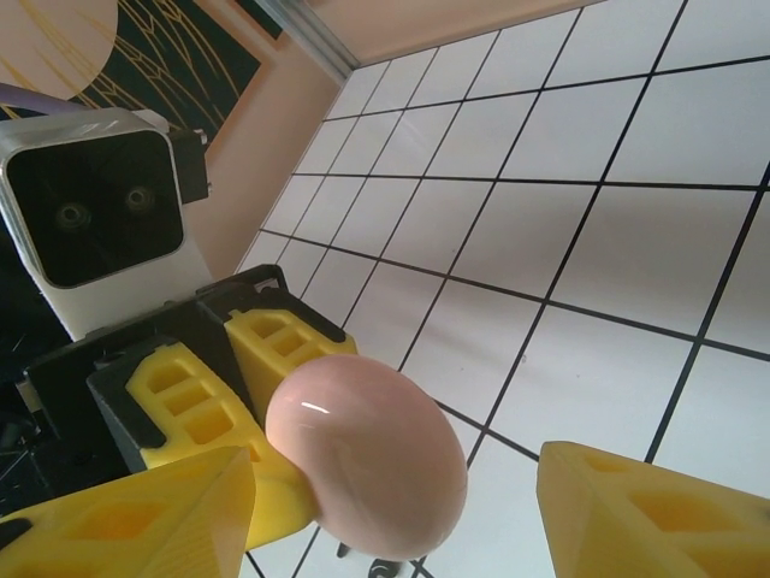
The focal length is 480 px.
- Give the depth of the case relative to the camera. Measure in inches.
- ~3.7 inches
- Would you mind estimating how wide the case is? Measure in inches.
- ~1.3 inches
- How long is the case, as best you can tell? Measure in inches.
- ~1.9 inches
